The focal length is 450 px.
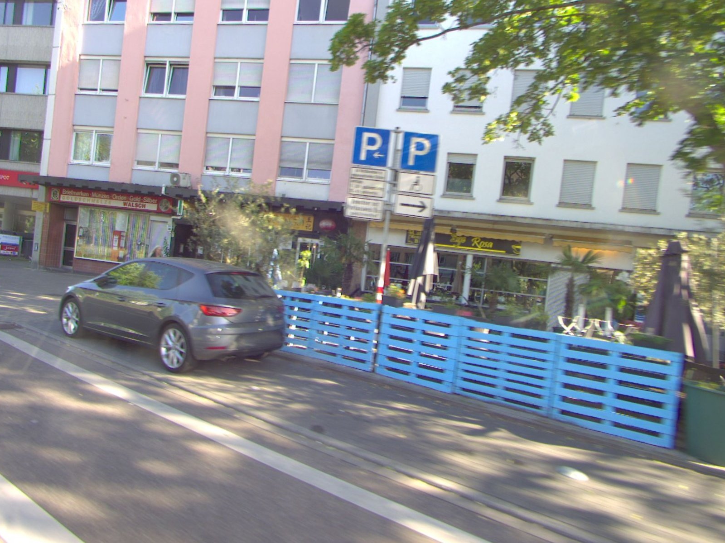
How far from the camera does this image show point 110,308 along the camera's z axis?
644cm

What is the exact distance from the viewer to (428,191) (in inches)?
280

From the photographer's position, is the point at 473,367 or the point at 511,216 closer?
the point at 473,367

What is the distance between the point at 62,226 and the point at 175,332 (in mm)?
18313

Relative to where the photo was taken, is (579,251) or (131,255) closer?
(579,251)

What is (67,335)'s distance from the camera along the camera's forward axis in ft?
23.0

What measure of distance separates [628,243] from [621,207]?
1.22m

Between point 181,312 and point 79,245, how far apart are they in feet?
54.6

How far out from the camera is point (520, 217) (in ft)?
48.1

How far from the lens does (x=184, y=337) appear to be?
5.59 metres

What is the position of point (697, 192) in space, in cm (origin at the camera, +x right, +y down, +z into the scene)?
(367, -83, 513)

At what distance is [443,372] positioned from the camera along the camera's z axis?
6.47 meters

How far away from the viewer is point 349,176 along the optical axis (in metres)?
7.15

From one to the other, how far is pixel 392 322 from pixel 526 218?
954 cm

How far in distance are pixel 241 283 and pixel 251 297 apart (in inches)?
11.3

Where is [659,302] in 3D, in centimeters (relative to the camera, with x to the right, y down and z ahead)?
(428, 43, 669)

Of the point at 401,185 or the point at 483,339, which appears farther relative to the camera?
the point at 401,185

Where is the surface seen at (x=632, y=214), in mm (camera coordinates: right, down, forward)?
(8914, -1807, 15352)

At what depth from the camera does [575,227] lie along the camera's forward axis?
14.5 m

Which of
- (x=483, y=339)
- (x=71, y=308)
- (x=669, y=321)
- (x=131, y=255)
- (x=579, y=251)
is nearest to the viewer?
(x=483, y=339)

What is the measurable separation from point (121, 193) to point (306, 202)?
863cm

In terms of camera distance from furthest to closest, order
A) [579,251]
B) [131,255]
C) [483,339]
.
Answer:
1. [131,255]
2. [579,251]
3. [483,339]

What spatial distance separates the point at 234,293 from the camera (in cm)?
586
